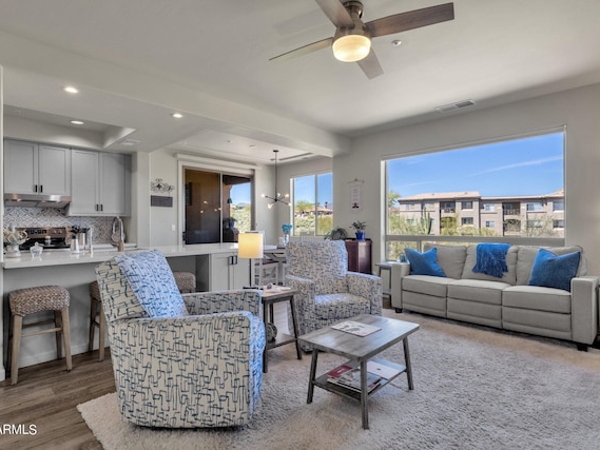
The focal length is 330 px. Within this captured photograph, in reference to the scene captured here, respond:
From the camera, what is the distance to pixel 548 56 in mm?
3112

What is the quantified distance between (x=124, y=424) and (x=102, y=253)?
6.17 feet

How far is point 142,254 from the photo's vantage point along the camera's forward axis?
2.26 metres

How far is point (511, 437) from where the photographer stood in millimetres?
1847

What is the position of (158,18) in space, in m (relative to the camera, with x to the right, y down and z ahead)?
(-1.05, -1.54, 2.49)

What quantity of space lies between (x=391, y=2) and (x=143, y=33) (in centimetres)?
192

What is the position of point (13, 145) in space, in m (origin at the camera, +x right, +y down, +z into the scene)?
(-4.19, -1.16, 4.87)

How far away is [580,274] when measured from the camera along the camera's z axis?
135 inches

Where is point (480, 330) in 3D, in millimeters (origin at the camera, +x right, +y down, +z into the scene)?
(1983, 1159, 3687)

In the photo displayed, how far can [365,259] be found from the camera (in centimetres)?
561

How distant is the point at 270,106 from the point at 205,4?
2033 mm

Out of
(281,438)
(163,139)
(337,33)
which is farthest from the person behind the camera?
(163,139)

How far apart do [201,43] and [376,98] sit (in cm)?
220

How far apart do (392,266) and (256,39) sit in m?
3.18

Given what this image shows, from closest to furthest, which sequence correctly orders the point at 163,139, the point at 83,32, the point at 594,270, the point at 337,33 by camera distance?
1. the point at 337,33
2. the point at 83,32
3. the point at 594,270
4. the point at 163,139

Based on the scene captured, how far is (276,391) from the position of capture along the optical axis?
2.34 m

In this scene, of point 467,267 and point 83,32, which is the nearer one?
point 83,32

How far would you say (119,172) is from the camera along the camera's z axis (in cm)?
591

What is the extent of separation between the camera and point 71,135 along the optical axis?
17.2 ft

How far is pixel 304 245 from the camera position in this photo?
373cm

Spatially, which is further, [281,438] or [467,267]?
[467,267]

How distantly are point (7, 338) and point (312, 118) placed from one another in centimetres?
420

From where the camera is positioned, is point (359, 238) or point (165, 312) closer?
point (165, 312)
